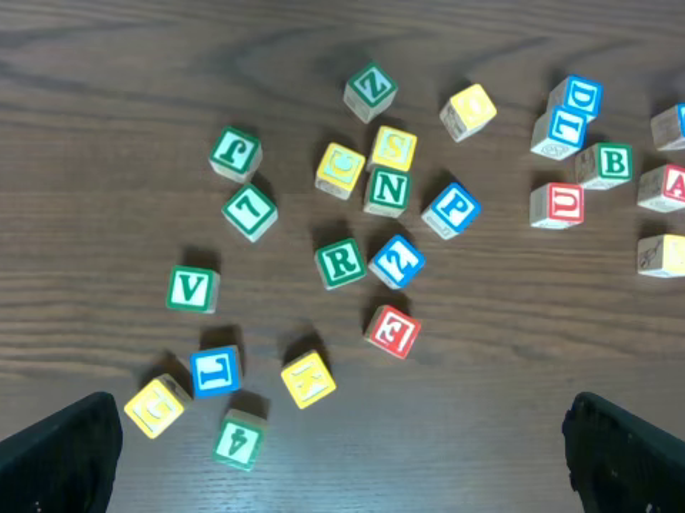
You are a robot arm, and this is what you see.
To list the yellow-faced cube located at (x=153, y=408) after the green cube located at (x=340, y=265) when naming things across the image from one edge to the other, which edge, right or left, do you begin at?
right
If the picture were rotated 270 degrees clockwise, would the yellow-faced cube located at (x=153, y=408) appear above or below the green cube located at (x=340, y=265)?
below
